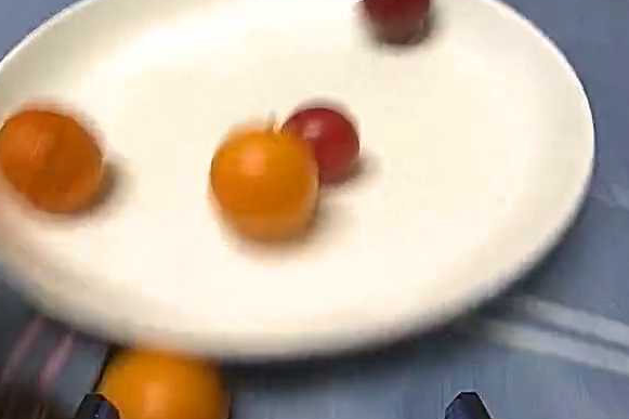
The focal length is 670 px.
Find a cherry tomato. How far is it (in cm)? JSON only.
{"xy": [325, 128], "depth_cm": 24.2}
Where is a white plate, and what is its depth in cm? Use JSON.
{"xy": [475, 122], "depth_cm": 27.9}
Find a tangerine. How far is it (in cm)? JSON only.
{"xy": [49, 157], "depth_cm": 23.0}
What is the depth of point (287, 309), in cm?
21.8
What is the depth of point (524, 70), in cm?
27.9
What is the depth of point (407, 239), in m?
0.236
